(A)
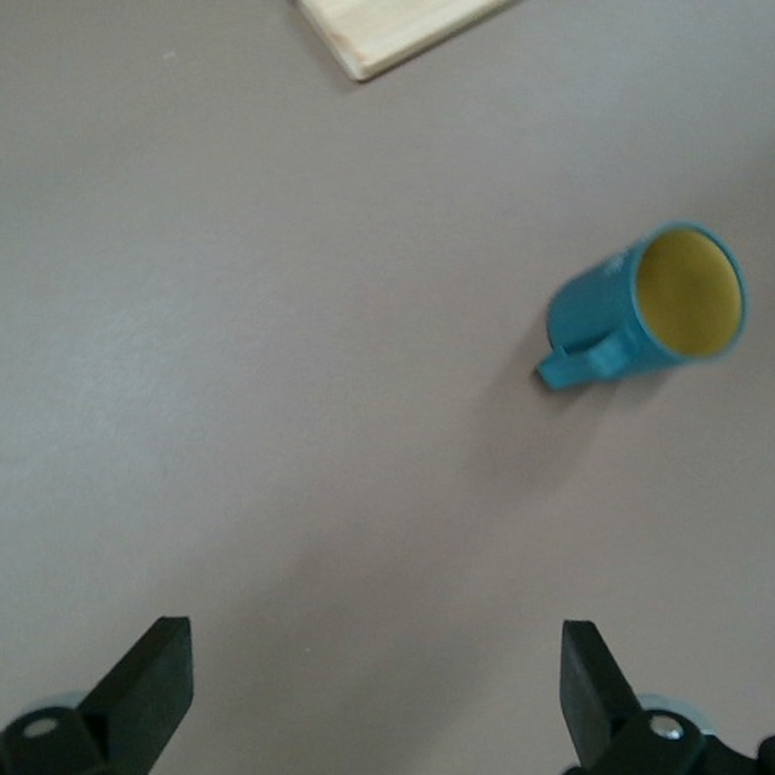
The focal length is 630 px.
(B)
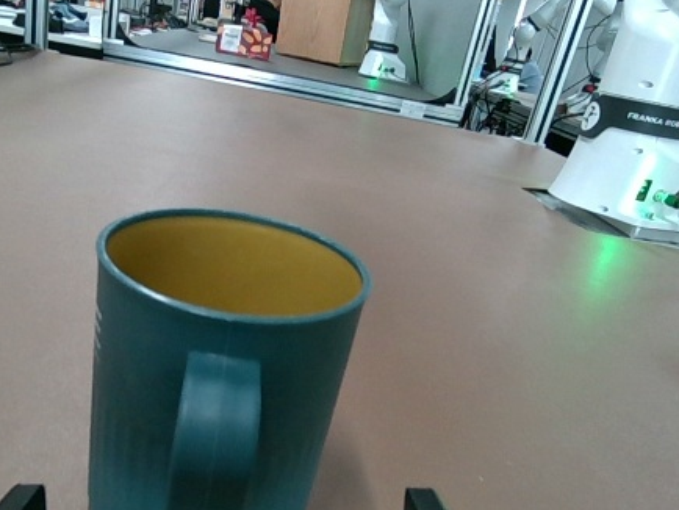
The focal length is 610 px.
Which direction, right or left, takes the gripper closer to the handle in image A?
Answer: right
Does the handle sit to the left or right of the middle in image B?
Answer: left
